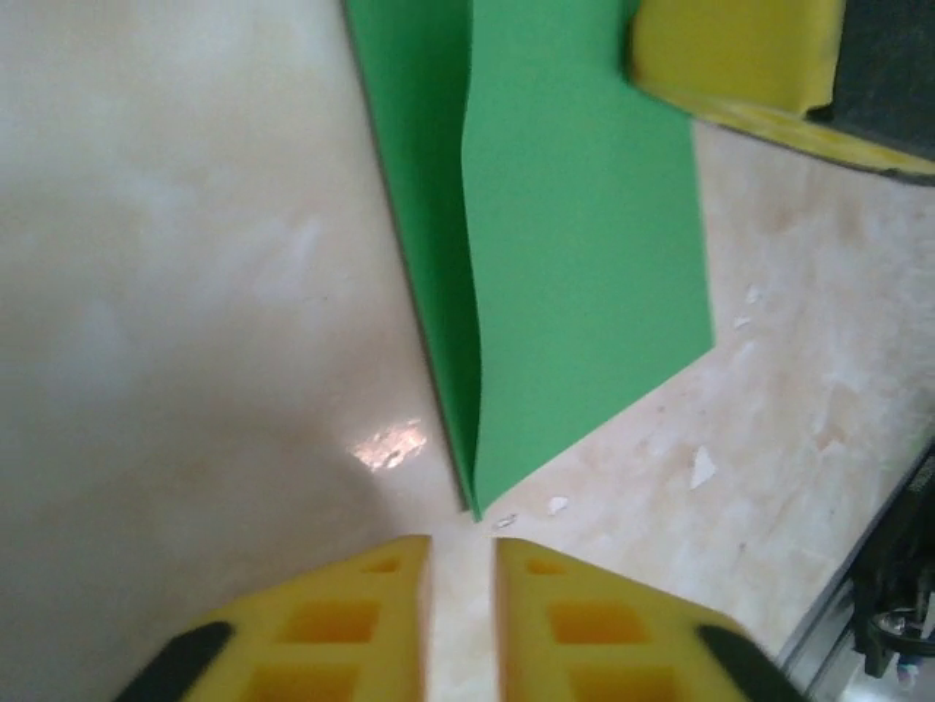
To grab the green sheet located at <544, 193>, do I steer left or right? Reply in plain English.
In this image, the green sheet located at <544, 193> sits on the gripper's right.
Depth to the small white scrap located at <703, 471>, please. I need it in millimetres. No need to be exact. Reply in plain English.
The distance from the camera to the small white scrap located at <703, 471> is 171 millimetres.
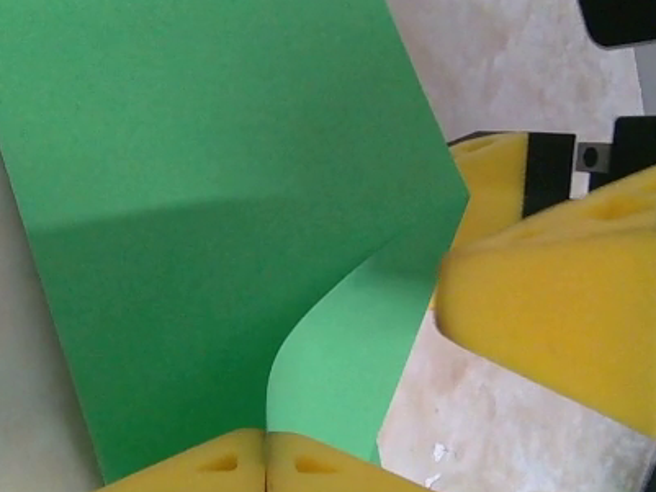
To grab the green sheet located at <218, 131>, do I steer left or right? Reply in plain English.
In this image, the green sheet located at <218, 131> sits on the gripper's left.
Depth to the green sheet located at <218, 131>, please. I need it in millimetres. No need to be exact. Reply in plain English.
The distance from the camera to the green sheet located at <218, 131> is 134 millimetres.
